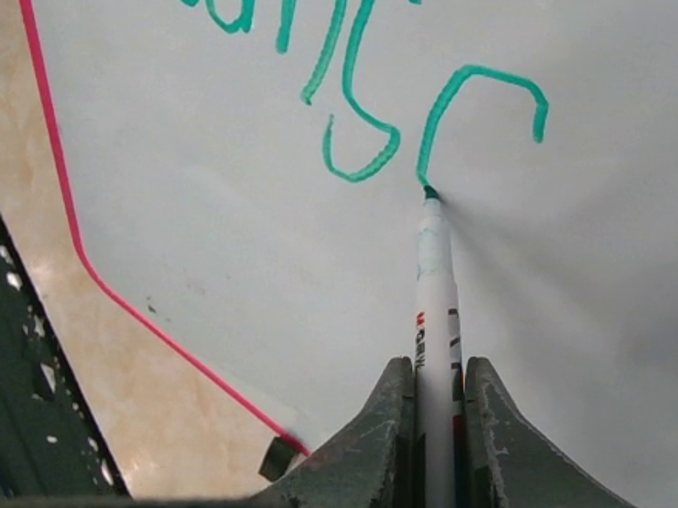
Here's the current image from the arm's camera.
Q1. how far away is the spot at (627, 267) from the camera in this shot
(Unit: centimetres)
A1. The spot at (627, 267) sits about 15.2 centimetres away.

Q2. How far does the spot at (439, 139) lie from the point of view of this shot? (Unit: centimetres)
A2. The camera is 17.2 centimetres from the spot at (439, 139).

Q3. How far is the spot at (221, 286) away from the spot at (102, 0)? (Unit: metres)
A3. About 0.116 metres, straight-line.

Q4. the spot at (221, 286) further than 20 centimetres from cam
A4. Yes

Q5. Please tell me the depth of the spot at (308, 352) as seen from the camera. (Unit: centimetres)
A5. It's 28.0 centimetres away.

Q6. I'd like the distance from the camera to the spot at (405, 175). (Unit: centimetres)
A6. Estimated at 18.6 centimetres.

